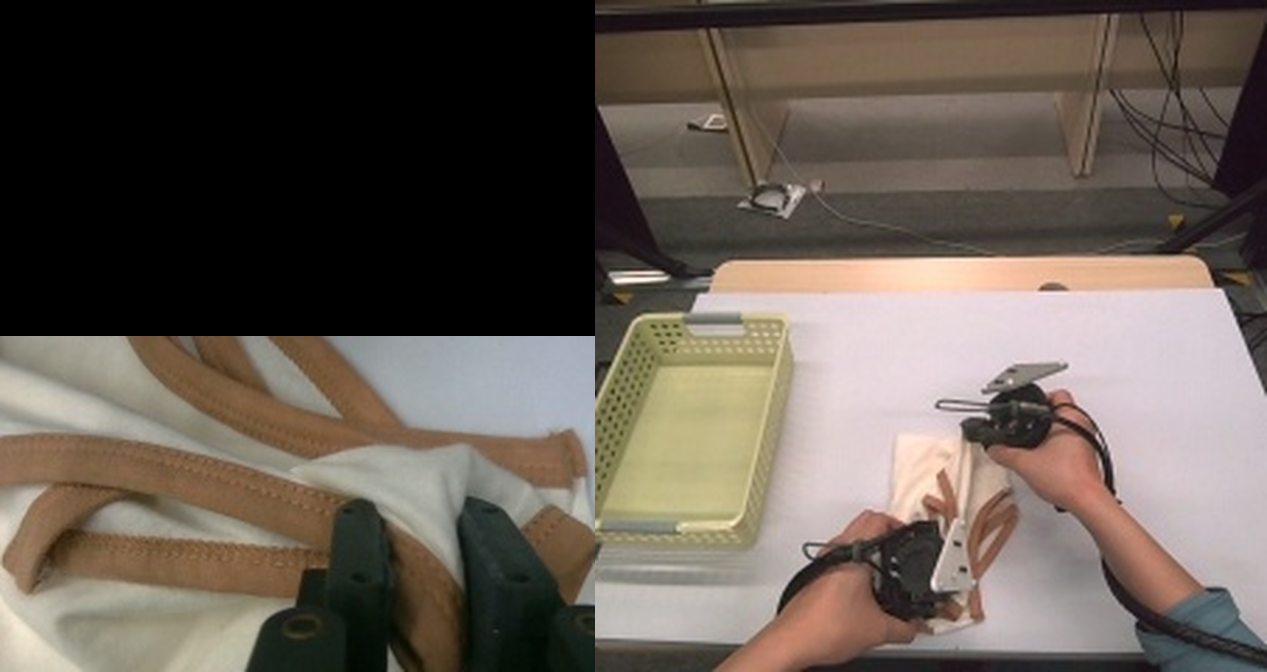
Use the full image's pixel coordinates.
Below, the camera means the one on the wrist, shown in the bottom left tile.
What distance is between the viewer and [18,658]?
0.490 ft

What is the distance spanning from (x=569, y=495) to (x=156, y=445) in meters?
0.097

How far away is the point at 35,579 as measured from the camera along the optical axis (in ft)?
0.440

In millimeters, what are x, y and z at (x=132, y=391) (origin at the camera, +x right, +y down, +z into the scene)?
(-49, -34, 169)

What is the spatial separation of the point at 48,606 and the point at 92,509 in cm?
2.7

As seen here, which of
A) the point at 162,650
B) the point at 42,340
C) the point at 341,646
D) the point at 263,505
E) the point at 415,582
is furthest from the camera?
the point at 42,340

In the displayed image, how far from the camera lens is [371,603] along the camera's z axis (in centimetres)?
7.5

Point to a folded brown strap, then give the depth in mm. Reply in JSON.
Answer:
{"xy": [431, 616], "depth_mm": 87}

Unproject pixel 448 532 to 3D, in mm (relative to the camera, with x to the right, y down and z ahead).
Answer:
(27, 5, 93)

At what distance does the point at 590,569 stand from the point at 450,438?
0.047 m

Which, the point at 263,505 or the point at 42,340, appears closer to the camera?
the point at 263,505

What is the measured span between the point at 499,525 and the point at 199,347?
0.109m

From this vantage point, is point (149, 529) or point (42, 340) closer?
point (149, 529)

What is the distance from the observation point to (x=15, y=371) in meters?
0.151

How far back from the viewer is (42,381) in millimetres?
149

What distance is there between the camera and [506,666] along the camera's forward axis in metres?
0.073

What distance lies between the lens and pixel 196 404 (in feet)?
0.521

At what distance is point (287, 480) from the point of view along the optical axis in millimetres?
116
